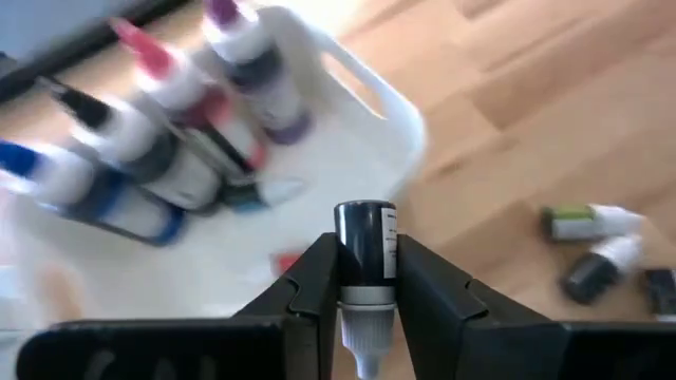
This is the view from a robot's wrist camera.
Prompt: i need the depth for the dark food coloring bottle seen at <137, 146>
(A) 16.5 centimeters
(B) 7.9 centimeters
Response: (A) 16.5 centimeters

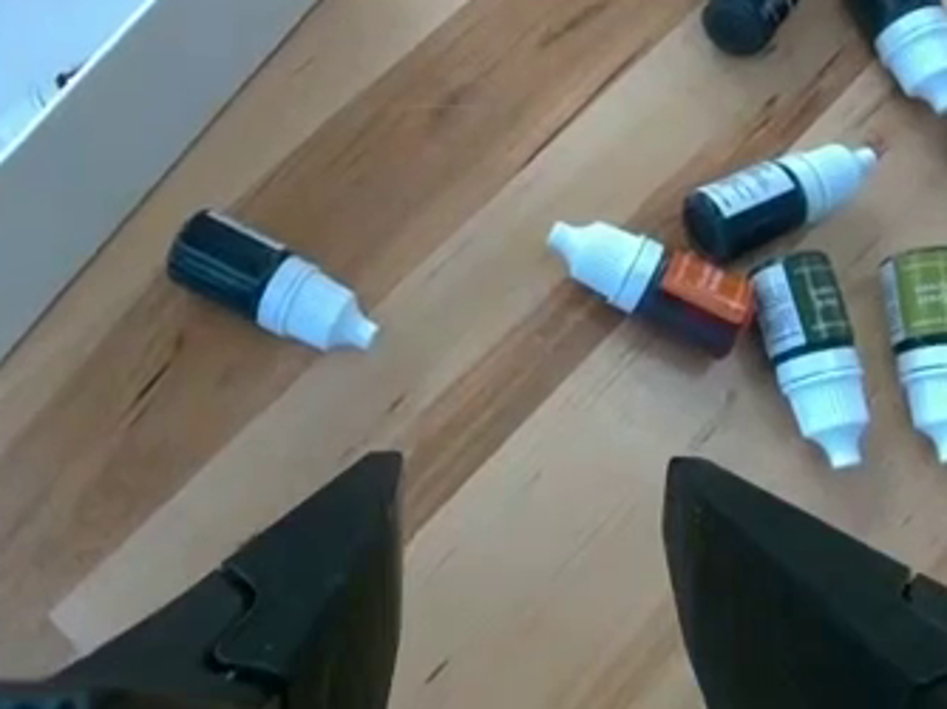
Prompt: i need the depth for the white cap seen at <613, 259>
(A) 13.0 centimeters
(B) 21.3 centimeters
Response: (B) 21.3 centimeters

